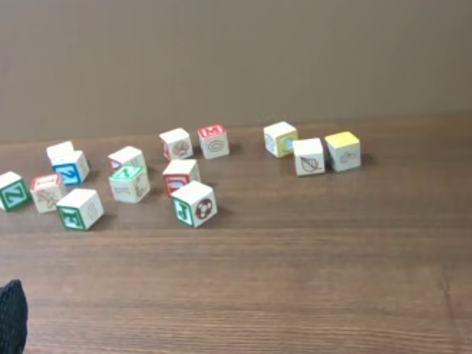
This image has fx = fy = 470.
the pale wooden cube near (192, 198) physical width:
4.3 cm
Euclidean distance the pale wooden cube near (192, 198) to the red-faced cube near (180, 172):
5.5 cm
